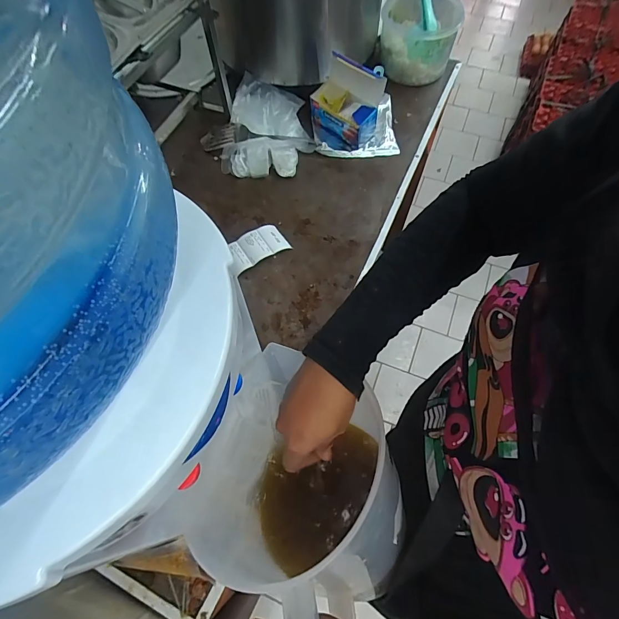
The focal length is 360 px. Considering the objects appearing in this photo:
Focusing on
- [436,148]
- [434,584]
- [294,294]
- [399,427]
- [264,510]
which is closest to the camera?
[434,584]

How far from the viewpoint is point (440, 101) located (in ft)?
2.63

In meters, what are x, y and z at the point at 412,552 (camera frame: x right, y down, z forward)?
(0.104, 0.243, 0.358)

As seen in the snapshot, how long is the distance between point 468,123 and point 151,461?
82.79 inches

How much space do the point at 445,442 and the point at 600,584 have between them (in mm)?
120

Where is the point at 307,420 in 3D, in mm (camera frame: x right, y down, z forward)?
(-2, 98, 317)

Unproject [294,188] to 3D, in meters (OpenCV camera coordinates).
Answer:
(-0.029, -0.238, 0.703)

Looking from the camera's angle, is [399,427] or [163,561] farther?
[399,427]

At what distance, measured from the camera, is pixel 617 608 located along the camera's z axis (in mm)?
134

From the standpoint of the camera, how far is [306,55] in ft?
2.40

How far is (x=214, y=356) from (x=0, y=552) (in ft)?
0.44

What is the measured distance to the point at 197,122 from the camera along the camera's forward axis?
0.78 metres

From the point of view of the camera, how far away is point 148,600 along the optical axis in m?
0.41

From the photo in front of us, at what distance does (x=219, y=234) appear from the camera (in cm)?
27.4

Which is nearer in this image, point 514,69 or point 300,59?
point 300,59

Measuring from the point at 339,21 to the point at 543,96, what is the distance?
888 mm

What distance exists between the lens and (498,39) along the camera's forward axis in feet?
6.69

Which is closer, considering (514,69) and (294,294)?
(294,294)

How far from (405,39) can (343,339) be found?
762 millimetres

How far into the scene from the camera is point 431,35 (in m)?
0.73

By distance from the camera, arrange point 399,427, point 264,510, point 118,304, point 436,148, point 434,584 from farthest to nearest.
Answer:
point 436,148 → point 399,427 → point 264,510 → point 434,584 → point 118,304

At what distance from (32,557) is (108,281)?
152mm

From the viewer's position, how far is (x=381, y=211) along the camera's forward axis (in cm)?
67.7
